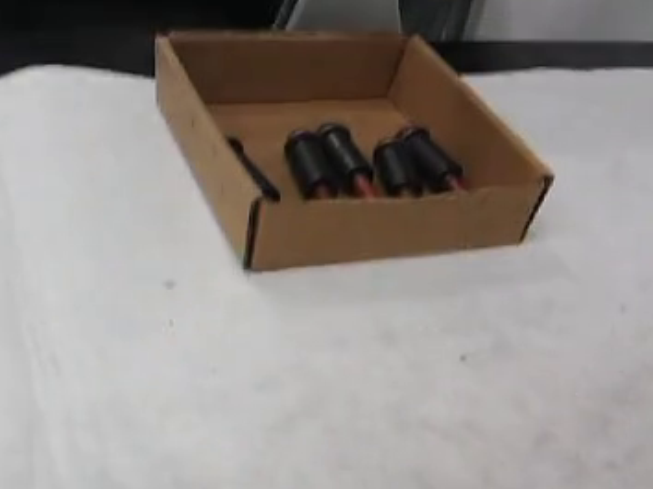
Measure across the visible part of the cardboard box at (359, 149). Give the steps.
Actual span ≈ 16.9 cm
Endpoints: (182, 152), (525, 147)
Apparent span = sqrt((525 - 182)^2 + (152 - 147)^2) = 343 px
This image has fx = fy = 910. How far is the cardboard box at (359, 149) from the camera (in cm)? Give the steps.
Distance = focal length * actual span / apparent span = 910 * 16.9 / 343 = 44.8 cm
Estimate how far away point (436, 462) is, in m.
0.334
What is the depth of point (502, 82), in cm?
60.1
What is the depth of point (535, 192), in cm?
43.5
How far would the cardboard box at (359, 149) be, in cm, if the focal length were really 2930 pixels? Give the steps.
Distance = focal length * actual span / apparent span = 2930 * 16.9 / 343 = 144.4 cm
